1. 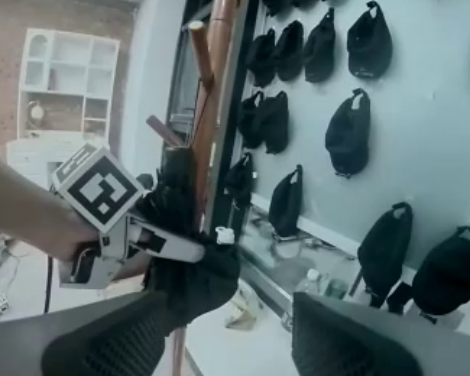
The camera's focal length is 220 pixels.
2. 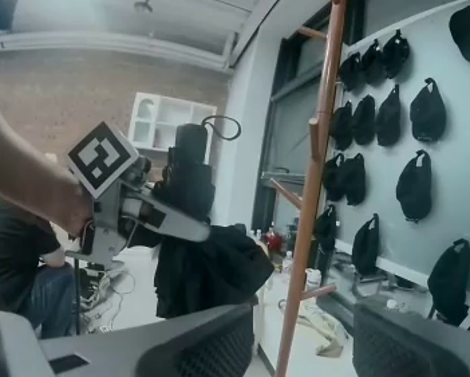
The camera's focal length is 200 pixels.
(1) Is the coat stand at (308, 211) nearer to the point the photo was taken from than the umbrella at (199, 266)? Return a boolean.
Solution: false
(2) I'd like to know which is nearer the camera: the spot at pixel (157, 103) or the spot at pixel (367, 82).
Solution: the spot at pixel (367, 82)
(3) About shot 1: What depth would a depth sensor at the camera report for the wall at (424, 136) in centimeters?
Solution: 49.2 cm
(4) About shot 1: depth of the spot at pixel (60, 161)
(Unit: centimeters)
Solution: 198.7 cm
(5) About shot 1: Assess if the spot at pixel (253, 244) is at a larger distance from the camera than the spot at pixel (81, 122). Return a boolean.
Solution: false
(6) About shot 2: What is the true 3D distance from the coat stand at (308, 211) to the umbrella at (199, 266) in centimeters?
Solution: 24.5 cm
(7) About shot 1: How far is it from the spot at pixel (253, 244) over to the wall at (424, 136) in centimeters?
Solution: 99.6 cm
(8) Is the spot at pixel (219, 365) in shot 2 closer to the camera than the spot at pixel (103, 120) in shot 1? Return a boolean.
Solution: true
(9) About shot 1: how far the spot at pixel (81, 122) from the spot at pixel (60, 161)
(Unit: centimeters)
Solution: 50.1 cm
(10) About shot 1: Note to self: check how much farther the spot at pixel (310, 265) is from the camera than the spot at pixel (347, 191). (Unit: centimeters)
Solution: 29.4 cm
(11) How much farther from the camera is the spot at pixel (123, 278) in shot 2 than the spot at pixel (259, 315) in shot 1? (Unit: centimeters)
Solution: 103.2 cm
